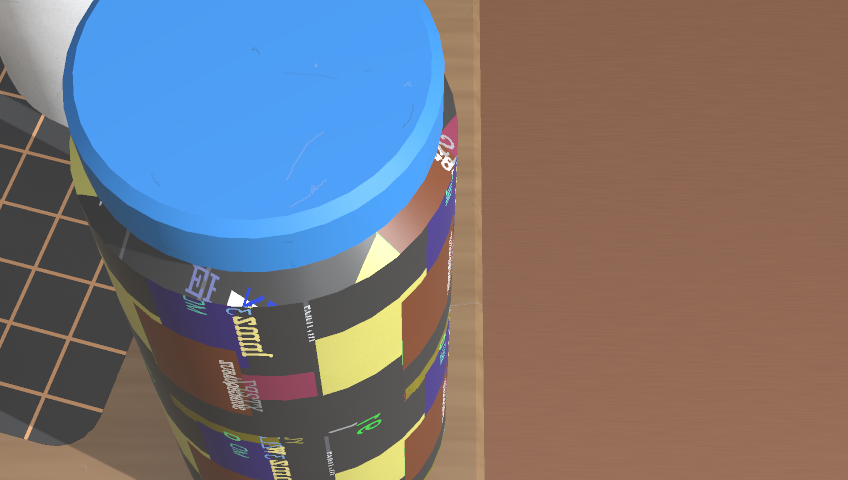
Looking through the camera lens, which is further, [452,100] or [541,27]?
[541,27]

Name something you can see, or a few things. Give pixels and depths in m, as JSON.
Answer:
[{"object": "jar", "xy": [275, 224], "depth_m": 0.218}]

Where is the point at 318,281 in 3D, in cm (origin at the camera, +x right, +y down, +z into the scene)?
(-1.7, 0.7, 23.3)

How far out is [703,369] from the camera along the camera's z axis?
1.19m

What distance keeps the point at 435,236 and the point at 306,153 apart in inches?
1.36

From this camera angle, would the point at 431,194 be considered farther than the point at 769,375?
No

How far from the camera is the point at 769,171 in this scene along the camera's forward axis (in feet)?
4.20

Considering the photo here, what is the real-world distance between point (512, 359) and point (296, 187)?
0.98 meters

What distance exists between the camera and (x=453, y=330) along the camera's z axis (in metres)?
0.38

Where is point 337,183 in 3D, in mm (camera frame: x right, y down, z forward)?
(-13, -8, 220)

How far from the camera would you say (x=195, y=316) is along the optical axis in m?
0.24

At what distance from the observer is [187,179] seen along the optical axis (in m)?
0.22

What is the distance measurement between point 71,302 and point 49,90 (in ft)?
0.19

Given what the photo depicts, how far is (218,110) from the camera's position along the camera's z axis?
0.23 metres

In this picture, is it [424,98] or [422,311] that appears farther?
[422,311]

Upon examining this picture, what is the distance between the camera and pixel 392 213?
9.08 inches

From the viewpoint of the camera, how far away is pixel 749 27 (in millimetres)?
1350

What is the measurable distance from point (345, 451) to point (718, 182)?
101.7 cm
